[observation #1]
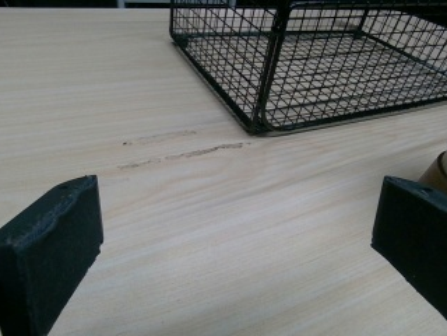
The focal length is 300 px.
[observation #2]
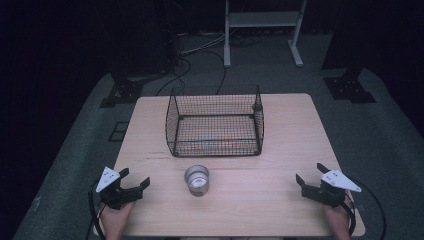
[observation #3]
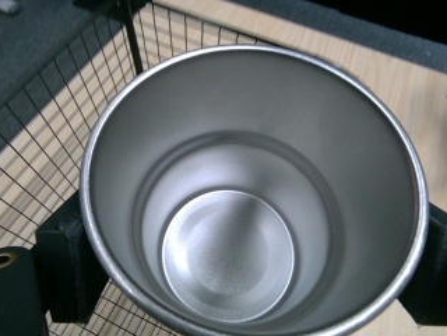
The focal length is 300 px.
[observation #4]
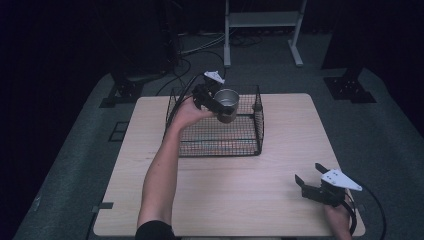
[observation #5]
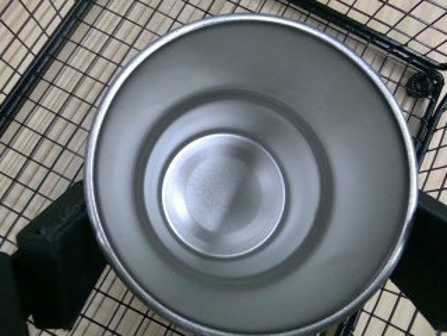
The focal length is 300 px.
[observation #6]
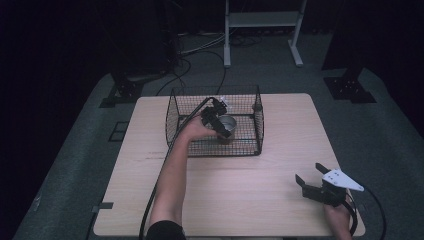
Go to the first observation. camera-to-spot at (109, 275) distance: 14.3 centimetres.
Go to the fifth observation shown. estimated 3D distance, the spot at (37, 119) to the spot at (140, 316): 11.7 centimetres.
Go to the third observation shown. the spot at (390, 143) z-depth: 7.2 centimetres.
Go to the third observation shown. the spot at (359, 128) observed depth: 7.8 centimetres.
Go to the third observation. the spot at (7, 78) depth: 116.6 centimetres.
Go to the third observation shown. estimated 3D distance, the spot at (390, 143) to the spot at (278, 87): 3.2 centimetres.
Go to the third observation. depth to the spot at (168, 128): 8.6 centimetres.
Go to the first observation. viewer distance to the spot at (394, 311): 15.3 centimetres.
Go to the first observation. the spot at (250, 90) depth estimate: 30.4 centimetres.
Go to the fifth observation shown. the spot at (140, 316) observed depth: 14.8 centimetres.
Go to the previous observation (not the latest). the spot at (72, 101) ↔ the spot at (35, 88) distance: 2.1 centimetres.
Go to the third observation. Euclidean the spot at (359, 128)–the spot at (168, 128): 5.1 centimetres.
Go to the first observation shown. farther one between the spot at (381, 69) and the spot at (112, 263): The spot at (381, 69).
